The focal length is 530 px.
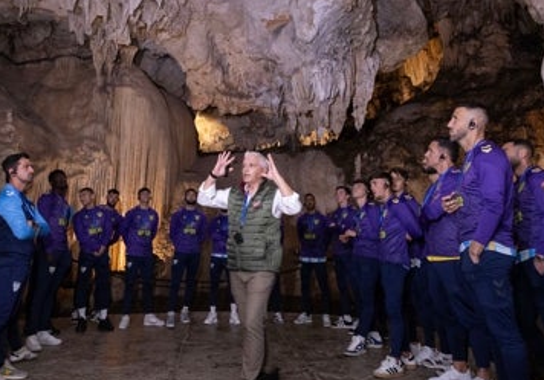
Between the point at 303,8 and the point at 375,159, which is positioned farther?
the point at 375,159

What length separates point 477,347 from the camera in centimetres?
412

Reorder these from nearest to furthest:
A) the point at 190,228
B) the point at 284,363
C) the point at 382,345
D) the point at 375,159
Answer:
the point at 284,363 < the point at 382,345 < the point at 190,228 < the point at 375,159

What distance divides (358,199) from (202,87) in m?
5.26

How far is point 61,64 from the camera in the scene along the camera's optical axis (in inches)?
455

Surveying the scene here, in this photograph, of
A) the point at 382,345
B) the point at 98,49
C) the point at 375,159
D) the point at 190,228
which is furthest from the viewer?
the point at 375,159

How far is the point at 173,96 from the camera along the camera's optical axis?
13.0 metres

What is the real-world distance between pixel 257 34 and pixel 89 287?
5.13 meters

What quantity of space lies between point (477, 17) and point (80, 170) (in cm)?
965

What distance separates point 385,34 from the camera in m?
9.73

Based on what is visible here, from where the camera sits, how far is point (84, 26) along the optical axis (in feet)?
27.9

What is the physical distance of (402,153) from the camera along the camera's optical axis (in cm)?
1297

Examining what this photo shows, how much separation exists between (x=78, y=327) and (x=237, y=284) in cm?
347

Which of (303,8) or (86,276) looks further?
(303,8)

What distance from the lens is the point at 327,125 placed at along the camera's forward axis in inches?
406

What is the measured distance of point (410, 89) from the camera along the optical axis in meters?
14.6

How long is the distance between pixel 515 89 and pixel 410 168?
2.96 m

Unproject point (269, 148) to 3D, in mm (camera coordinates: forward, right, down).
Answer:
(14852, -98, -1163)

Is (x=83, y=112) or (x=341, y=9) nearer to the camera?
(x=341, y=9)

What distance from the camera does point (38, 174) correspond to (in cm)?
962

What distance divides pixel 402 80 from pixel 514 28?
9.38 ft

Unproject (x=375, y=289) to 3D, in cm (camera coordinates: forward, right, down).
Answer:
(613, 110, 107)

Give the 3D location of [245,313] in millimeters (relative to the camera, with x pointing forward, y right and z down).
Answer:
(3789, -198, 851)
